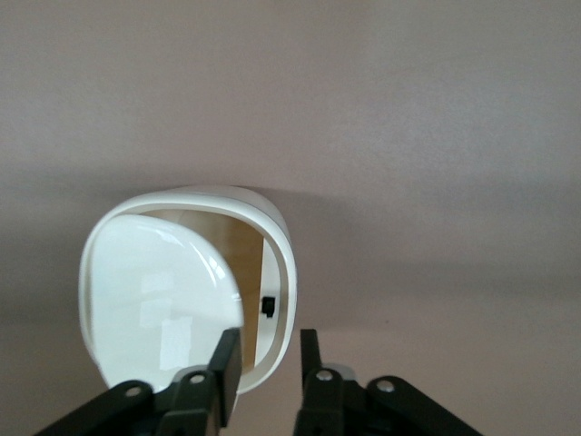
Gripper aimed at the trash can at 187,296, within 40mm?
nope

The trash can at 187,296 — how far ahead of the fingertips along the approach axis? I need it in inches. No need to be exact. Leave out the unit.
2

